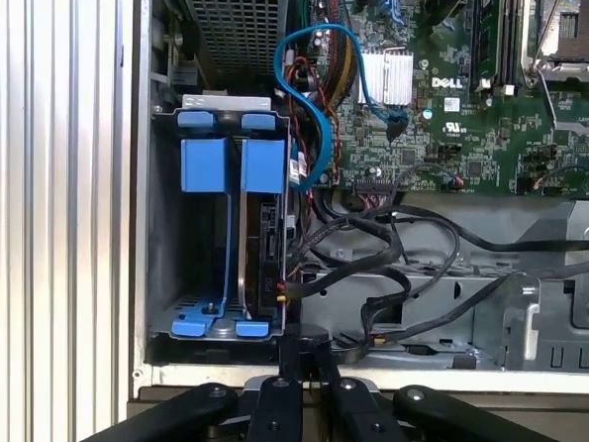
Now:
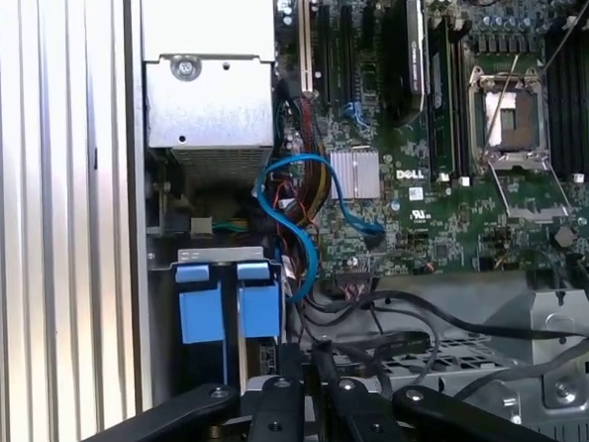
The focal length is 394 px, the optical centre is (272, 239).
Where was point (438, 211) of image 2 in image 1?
[475, 125]
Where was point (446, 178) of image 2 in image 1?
[488, 85]
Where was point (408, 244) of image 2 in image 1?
[438, 158]
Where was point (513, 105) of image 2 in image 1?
[576, 9]
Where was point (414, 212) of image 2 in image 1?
[448, 124]
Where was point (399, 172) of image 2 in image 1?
[435, 80]
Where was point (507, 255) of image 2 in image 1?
[549, 175]
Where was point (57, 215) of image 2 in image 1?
[83, 108]
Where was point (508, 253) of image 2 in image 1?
[550, 173]
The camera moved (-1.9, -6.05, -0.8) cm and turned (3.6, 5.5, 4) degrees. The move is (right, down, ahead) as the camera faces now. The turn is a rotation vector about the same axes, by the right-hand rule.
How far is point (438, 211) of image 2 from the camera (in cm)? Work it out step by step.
In image 1: (475, 125)
Lens distortion: small
Corrected for the turn = (475, 125) rotated by (-3.6, -5.5, -4) degrees = (419, 144)
Parallax in y = 144 - 211 = -67 px
Pixels from centre = 144 - 239 = -95 px
Depth = (focal length · move down - pixels from centre · move ahead) / parallax = (394 · (-6.05) - (-95) · (-0.8)) / (-67) = (-2383.7 - 76) / (-67) = -2459.7 / (-67) = 36.7 cm
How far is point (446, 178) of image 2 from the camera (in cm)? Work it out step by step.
In image 1: (488, 85)
Lens distortion: small
Corrected for the turn = (488, 85) rotated by (-3.6, -5.5, -4) degrees = (428, 107)
Parallax in y = 107 - 178 = -71 px
Pixels from centre = 107 - 239 = -132 px
Depth = (focal length · move down - pixels from centre · move ahead) / parallax = (394 · (-6.05) - (-132) · (-0.8)) / (-71) = (-2383.7 - 105.6) / (-71) = -2489.3 / (-71) = 35.1 cm
